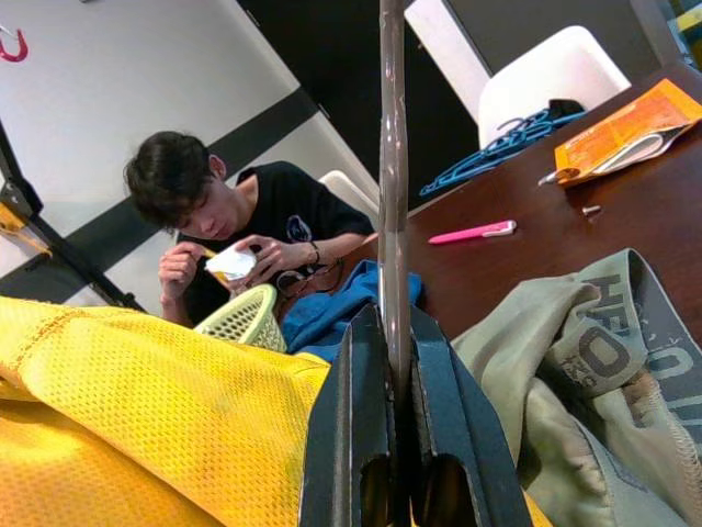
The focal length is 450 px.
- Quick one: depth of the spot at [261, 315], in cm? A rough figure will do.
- It's 45 cm away.
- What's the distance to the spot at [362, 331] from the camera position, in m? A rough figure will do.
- It's about 0.09 m away.
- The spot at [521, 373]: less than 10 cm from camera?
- no
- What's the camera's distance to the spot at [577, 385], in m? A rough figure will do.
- The depth is 0.20 m.
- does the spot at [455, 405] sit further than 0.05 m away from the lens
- yes
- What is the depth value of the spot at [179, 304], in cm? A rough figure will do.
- Estimated at 92 cm.
